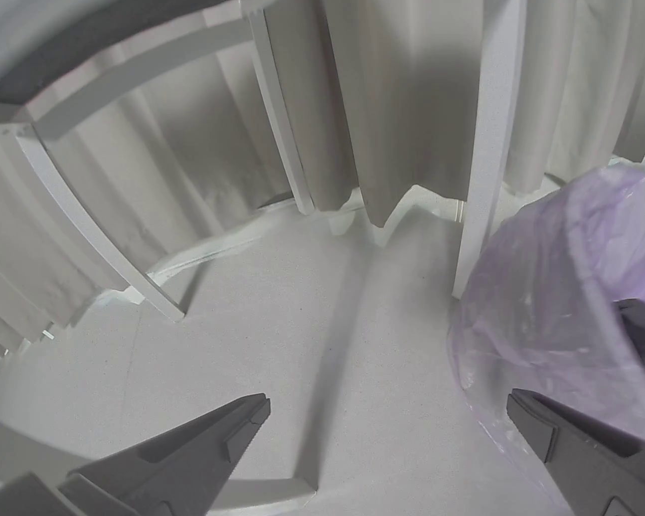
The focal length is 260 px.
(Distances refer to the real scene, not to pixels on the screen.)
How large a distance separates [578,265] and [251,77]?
506 mm

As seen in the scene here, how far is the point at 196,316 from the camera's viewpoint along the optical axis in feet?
1.516

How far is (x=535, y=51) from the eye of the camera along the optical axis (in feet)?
0.821

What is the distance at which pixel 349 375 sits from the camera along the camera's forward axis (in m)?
0.309

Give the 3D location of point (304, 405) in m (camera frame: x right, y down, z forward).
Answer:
(-0.028, 0.181, 0.300)

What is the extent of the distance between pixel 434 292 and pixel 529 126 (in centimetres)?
34.6

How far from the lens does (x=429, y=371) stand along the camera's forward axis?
0.282 metres

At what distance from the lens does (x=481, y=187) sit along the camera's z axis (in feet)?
0.677

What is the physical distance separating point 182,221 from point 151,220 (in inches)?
2.53

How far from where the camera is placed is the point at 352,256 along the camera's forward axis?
44.6cm

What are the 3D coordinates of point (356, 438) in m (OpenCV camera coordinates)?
(0.030, 0.204, 0.257)

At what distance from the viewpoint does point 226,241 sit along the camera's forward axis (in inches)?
22.49

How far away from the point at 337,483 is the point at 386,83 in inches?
20.14

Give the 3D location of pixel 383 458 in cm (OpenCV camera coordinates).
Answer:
(5.7, 21.9, 23.3)

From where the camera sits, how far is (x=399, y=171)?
439 mm

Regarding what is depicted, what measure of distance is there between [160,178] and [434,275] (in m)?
0.513

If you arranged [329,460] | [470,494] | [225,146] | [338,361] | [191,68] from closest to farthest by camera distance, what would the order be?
[470,494] → [329,460] → [338,361] → [191,68] → [225,146]

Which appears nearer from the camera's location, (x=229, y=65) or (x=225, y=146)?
(x=229, y=65)

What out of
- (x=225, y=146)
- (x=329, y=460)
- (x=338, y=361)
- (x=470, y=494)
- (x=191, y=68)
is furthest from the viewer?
(x=225, y=146)

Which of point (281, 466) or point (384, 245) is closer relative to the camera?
point (281, 466)

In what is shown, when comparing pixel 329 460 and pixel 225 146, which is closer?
pixel 329 460

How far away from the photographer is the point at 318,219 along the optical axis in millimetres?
540

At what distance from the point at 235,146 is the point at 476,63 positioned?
0.429 m
